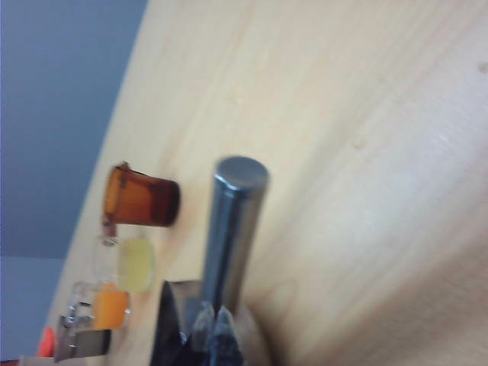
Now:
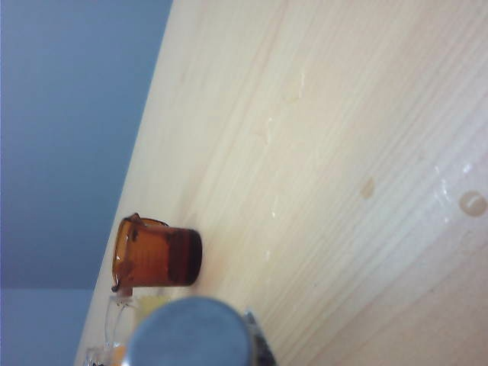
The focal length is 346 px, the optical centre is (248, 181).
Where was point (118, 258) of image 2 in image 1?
[109, 200]
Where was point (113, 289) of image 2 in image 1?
[106, 224]
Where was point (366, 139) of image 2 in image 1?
[307, 105]
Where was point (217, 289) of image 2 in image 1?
[192, 227]
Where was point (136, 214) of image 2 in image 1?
[126, 163]
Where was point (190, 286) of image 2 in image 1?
[168, 227]
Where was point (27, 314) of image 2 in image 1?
out of view
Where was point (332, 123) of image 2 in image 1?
[285, 93]
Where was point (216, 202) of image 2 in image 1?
[193, 158]
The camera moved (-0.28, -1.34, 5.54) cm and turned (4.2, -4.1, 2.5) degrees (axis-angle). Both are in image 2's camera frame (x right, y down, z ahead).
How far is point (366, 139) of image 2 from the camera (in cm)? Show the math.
In image 1: (307, 105)
Lens distortion: small
With the camera's turn undone = (307, 105) rotated by (-4.2, 4.1, -2.5) degrees = (329, 127)
Disparity in x = 329 - 366 = -37 px
Pixels from centre = 329 - 248 = 81 px
Depth = (focal length * move right - pixels from centre * move ahead) / disparity = (346 * (-0.28) - 81 * 5.54) / (-37) = (-96.88 - 448.74) / (-37) = -545.62 / (-37) = 14.7 cm
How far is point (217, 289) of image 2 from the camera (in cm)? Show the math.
In image 1: (192, 227)
Lens distortion: small
With the camera's turn undone = (192, 227) rotated by (-4.2, 4.1, -2.5) degrees = (219, 254)
Disparity in y = 254 - 289 = -35 px
Pixels from centre = 254 - 181 = 73 px
Depth = (focal length * move down - pixels from centre * move ahead) / disparity = (346 * (-1.34) - 73 * 5.54) / (-35) = (-463.64 - 404.42) / (-35) = -868.06 / (-35) = 24.8 cm
